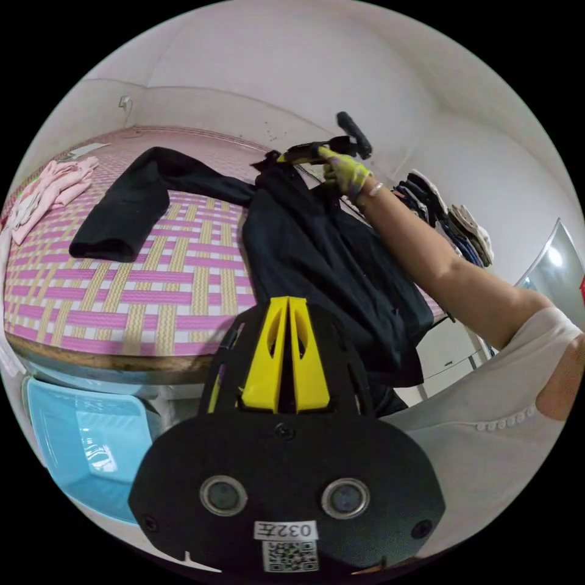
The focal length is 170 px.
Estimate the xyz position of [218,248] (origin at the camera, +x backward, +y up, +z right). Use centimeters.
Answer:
(-18.3, 5.8, -8.8)

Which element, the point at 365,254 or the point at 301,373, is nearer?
the point at 301,373

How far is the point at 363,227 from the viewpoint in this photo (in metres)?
0.498

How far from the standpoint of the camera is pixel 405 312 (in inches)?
12.16

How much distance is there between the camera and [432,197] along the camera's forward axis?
645mm

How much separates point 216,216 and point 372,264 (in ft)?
1.012

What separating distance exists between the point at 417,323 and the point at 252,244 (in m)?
0.363

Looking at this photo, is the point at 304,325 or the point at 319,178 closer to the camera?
the point at 304,325

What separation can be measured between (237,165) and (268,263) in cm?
60.6

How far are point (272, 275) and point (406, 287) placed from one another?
0.361 meters

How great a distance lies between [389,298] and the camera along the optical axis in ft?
1.009

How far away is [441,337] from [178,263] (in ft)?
5.805

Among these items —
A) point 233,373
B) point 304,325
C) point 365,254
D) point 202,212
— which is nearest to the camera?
point 233,373

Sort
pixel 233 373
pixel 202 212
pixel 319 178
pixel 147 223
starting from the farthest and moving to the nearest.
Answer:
pixel 319 178 > pixel 202 212 > pixel 147 223 > pixel 233 373

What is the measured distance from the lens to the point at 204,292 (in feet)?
0.466

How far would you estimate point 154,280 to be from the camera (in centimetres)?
12.3

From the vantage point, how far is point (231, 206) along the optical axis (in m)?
0.257

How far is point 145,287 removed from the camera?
115 mm

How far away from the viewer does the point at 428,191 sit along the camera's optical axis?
64.9 centimetres

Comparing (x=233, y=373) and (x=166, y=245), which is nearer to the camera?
(x=233, y=373)

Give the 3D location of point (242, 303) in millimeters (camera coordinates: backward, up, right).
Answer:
(-154, -4, -48)

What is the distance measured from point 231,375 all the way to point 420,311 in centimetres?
42.8

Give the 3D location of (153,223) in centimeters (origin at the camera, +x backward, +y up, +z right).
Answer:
(-15.0, 8.9, -16.6)
